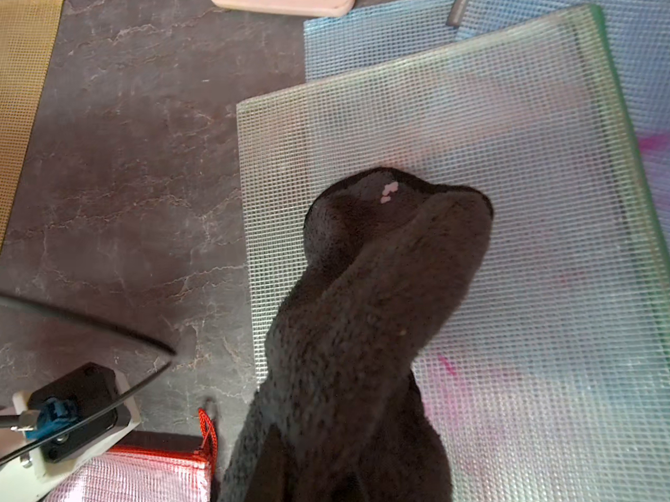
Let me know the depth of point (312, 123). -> Point (312, 123) has a depth from the camera of 0.26 metres.
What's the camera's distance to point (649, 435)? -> Relative to the camera, point (649, 435) sits at a depth of 0.20 metres.
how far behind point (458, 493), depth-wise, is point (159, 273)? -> The range offset of point (159, 273) beyond point (458, 493) is 0.05 metres.
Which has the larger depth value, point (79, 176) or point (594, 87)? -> Comparing point (594, 87) and point (79, 176), the more distant object is point (79, 176).
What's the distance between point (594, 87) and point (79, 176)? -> The real-world distance between point (594, 87) and point (79, 176) is approximately 0.38 metres.
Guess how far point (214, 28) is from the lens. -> From the lens, point (214, 28) is about 0.28 metres away.
